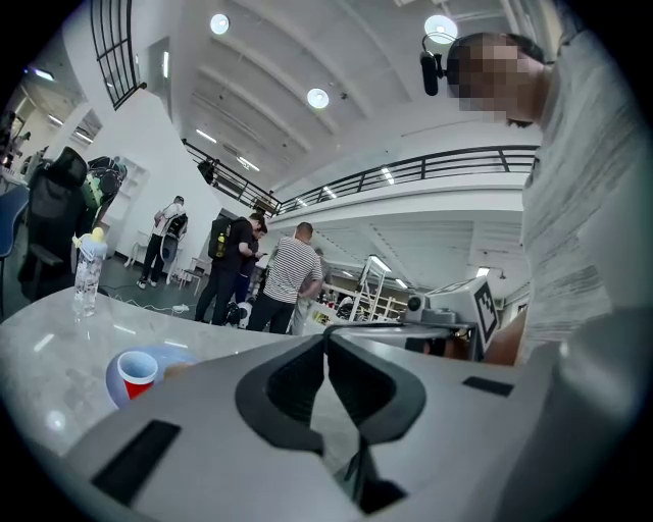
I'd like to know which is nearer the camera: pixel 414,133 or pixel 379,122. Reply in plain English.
In the comparison between pixel 414,133 and pixel 379,122, the closer to the camera is pixel 414,133.

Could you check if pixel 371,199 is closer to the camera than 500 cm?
yep

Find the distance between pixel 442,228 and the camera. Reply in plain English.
The z-distance from the camera to pixel 442,228 is 235 cm.

